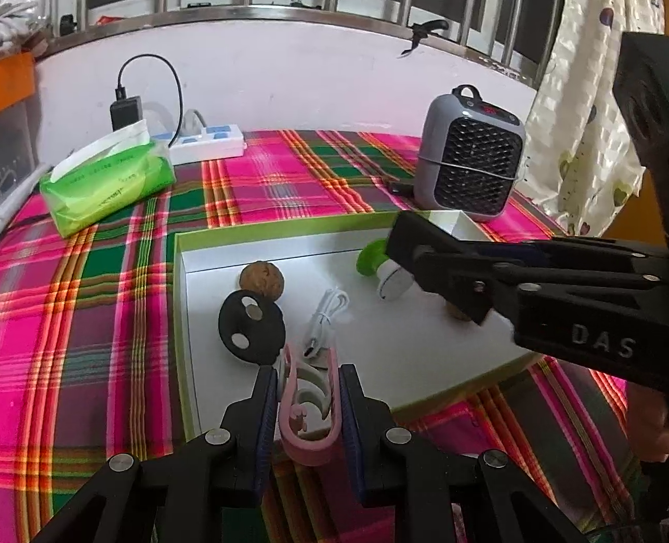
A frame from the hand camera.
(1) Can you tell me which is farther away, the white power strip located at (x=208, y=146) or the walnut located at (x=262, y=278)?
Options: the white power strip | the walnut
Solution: the white power strip
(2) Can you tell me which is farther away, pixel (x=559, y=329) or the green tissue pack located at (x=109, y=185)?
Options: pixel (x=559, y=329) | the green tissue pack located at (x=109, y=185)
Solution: the green tissue pack located at (x=109, y=185)
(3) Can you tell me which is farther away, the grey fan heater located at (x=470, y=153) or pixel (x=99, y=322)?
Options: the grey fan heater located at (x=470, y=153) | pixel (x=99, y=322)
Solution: the grey fan heater located at (x=470, y=153)
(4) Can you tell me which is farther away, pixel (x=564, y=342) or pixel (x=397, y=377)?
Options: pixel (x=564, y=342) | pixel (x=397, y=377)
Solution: pixel (x=397, y=377)
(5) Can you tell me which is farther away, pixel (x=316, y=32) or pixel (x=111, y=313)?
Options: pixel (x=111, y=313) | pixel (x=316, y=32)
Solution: pixel (x=316, y=32)
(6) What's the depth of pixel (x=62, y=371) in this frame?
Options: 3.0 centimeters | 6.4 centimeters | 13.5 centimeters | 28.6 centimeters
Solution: 13.5 centimeters
